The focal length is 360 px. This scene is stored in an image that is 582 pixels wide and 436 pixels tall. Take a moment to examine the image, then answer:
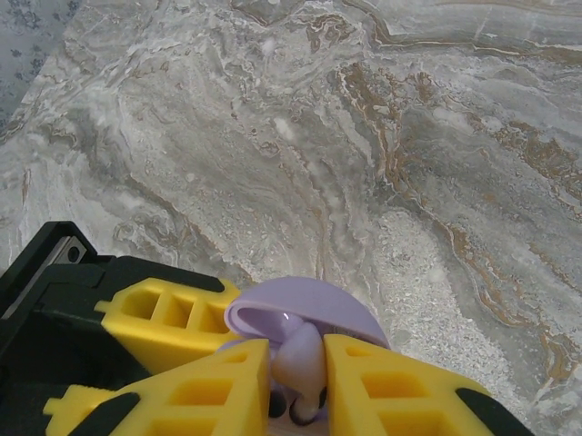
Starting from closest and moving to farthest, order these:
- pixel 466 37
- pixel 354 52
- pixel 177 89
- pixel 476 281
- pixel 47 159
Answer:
pixel 476 281, pixel 466 37, pixel 354 52, pixel 177 89, pixel 47 159

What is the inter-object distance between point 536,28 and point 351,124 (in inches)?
6.87

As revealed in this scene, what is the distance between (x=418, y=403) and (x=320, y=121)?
1.041 ft

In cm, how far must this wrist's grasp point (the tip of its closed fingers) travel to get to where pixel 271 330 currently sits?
0.9

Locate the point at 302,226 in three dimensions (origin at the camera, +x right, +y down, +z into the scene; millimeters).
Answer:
(9, 8, 326)

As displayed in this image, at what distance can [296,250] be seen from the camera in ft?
1.056

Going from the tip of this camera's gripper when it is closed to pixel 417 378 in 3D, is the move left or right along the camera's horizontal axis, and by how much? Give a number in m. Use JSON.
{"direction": "right", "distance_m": 0.023}

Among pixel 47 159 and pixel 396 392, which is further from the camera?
pixel 47 159

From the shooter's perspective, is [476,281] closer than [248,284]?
Yes

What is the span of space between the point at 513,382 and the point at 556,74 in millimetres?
245

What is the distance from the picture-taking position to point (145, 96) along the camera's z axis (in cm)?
44.4

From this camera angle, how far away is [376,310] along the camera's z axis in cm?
28.6

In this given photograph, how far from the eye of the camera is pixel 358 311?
3.96 inches

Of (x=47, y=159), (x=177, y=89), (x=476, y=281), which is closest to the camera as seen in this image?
(x=476, y=281)

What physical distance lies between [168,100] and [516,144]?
37.0 cm

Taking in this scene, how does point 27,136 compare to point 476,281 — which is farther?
point 27,136

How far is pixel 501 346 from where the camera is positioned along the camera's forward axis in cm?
25.0

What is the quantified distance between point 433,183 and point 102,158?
0.385 m

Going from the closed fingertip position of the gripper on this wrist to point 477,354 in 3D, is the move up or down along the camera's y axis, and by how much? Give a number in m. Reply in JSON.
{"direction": "down", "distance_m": 0.063}

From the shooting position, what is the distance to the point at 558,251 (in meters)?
0.254

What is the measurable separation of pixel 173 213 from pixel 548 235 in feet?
1.112

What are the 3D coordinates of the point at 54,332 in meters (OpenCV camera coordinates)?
(-0.076, 0.037, 0.112)

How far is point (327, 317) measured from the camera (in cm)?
9.5

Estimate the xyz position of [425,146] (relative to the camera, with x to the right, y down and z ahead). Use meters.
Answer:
(0.115, -0.062, 0.309)

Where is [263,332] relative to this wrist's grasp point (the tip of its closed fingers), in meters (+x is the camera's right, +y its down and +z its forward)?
(-0.009, -0.004, 0.005)

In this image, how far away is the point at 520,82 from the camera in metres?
0.295

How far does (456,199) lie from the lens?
288 millimetres
